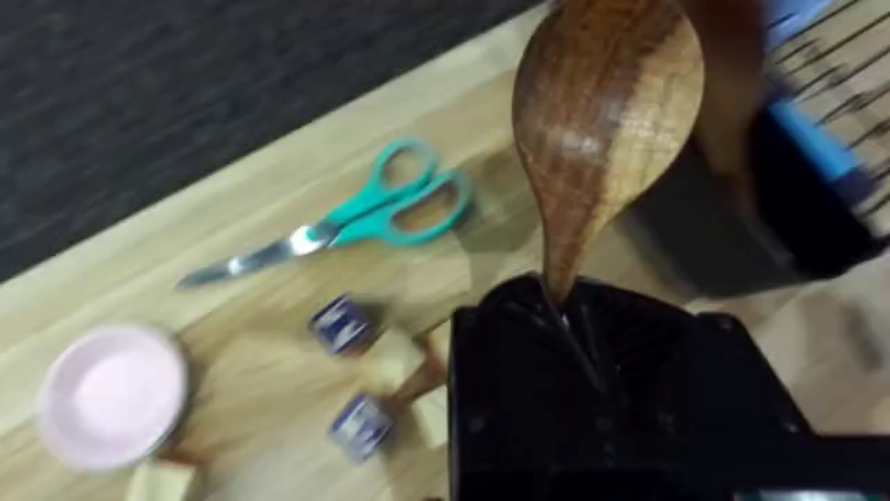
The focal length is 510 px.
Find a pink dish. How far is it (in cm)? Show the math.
Position in the image: (113, 397)
Edge pixels: (38, 397), (188, 397)
Apparent span = 188 - 38 = 150 px
True span: about 8.5 cm
Depth = focal length * true span / apparent span = 510 * 8.5 / 150 = 28.9 cm
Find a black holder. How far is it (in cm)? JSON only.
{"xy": [723, 209], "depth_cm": 27.5}
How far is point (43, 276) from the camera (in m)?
0.33
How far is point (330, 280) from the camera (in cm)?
35.5
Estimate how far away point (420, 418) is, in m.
0.31
